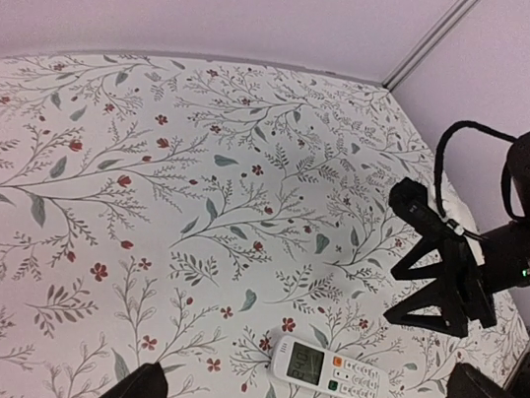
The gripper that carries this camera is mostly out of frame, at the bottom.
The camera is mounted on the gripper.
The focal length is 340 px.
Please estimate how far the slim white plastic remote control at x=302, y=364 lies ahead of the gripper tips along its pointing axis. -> The approach-axis offset between the TCP and the slim white plastic remote control at x=302, y=364 is 15.5 cm.
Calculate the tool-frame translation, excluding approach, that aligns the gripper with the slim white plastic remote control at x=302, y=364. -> To center the slim white plastic remote control at x=302, y=364 on the tool axis, the gripper moves 0.4 cm left and 17.3 cm down.
